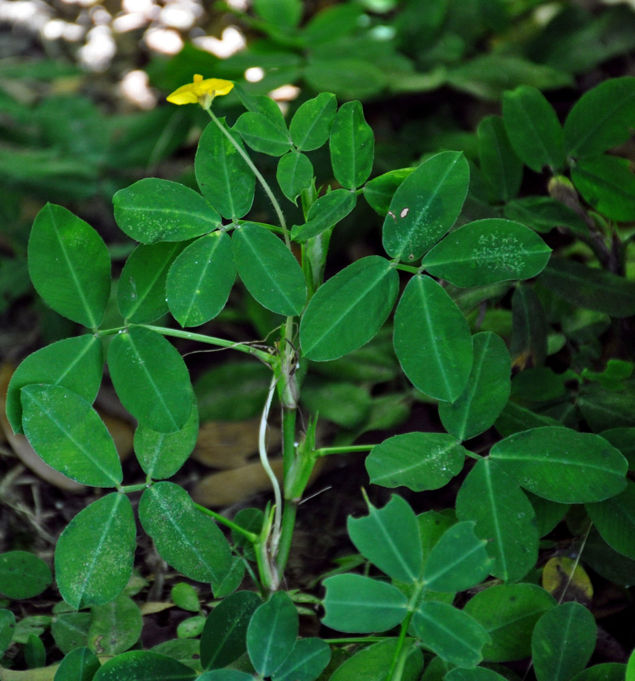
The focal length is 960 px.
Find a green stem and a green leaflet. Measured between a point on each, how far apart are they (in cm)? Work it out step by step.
Green stem: at (257, 176), depth ~ 23.8 cm
Green leaflet: at (562, 464), depth ~ 23.8 cm
Gap across the image ~ 10.5 cm
Depth gap = 23.8 - 23.8 = 0.0 cm
Distance = sqrt(gap across the image**2 + depth gap**2) = sqrt(10.5**2 + 0.0**2) = 10.5 cm
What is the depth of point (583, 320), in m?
0.307
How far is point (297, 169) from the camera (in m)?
0.238
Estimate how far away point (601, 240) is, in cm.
29.2
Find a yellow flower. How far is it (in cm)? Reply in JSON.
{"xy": [200, 91], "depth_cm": 23.6}
